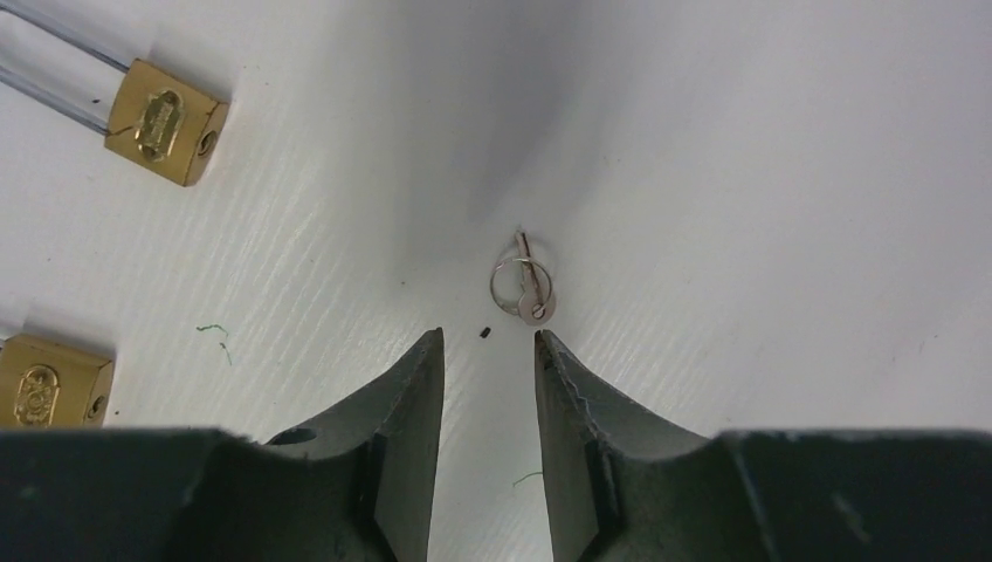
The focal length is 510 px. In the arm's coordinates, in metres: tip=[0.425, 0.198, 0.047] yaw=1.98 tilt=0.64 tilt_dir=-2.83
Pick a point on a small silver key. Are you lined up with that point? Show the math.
Small silver key: at (535, 307)
Spot straight below the gripper: (481, 302)
Offset right in the image ≈ 0.021 m
Offset up in the image ≈ -0.002 m
Image right, in the arm's axes = (cos(yaw), sin(yaw)) = (cos(1.98), sin(1.98)) = (-0.398, 0.917)
Image up, in the arm's axes = (-sin(yaw), cos(yaw)) = (-0.917, -0.398)
Move = offset right · image right + offset up · image up = 0.021 · (-0.398, 0.917) + (-0.002) · (-0.917, -0.398) = (-0.007, 0.020) m
New position = tip + move = (0.425, 0.198) + (-0.007, 0.020) = (0.418, 0.218) m
Distance to move = √((-0.007)² + 0.020²) = 0.021 m
Lined up (within 0.02 m)? 0.021 ≥ 0.02, so no
